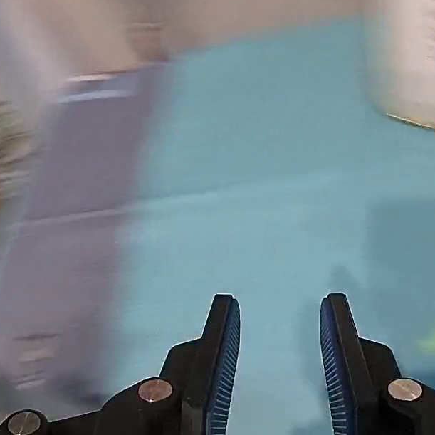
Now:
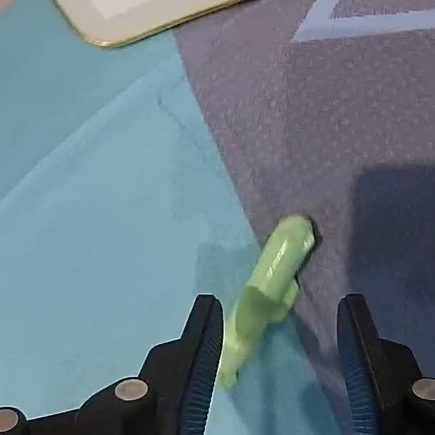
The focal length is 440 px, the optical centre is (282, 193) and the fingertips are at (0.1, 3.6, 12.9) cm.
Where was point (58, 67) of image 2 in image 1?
[340, 110]
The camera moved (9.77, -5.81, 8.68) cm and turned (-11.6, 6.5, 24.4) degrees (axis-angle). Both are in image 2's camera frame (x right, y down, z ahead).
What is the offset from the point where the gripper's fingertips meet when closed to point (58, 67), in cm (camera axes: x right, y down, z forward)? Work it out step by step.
Same point in image 1: (340, 110)
Lens distortion: too large to triangulate
Depth by eye ≈ 23.2 cm
Right of the camera ≈ -13.5 cm
Down from the camera ≈ -7.5 cm
Offset = (right, down, depth) - fingertips = (-13.5, -7.5, 23.2) - (0.1, 3.6, 12.9) = (-13.6, -11.1, 10.3) cm
Between the fingers? no
